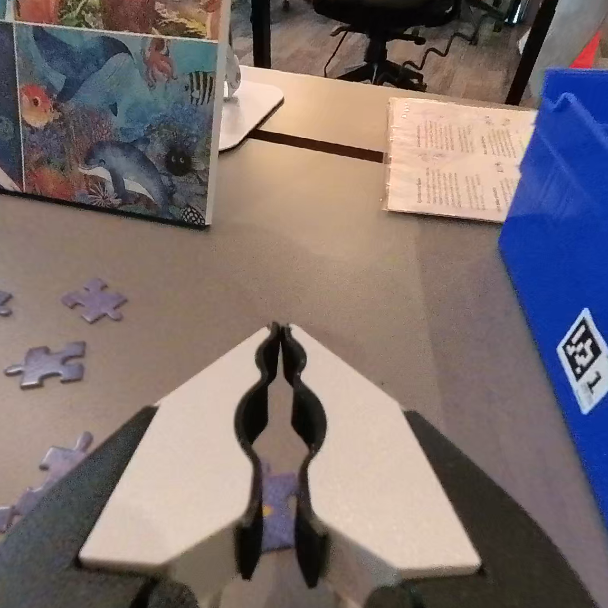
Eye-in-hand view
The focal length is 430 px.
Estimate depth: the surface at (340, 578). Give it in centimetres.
6.7 cm from the camera.
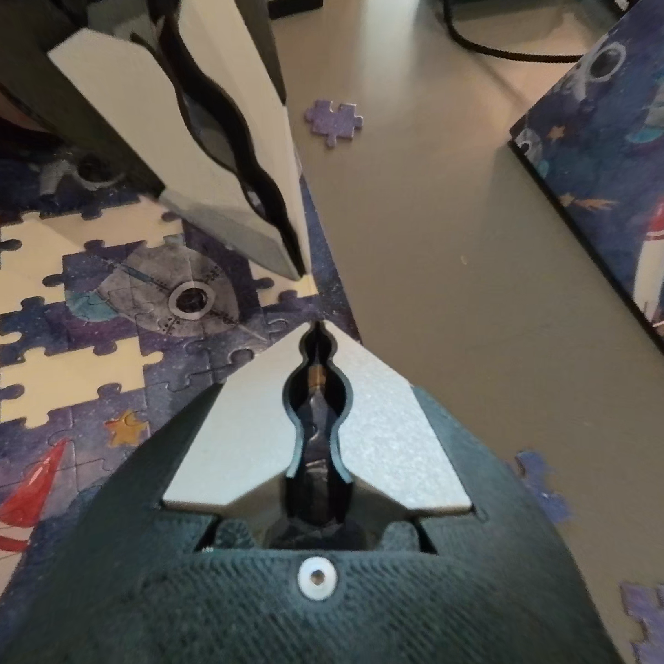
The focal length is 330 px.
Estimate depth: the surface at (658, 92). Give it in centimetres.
18.1 cm from the camera.
